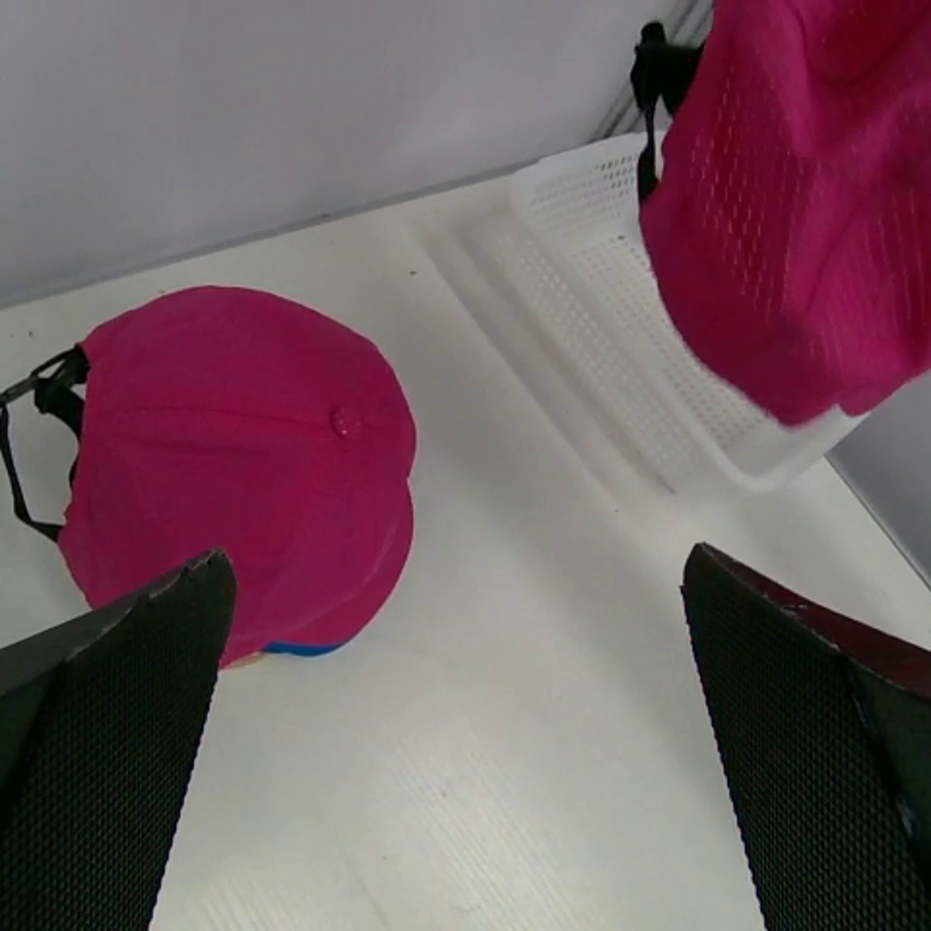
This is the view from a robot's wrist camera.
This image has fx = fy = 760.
sideways move to the pink hat at pixel [834, 218] (m; positive means right)	0.120
axial distance tip to the pink hat at pixel [834, 218] (m)	0.132
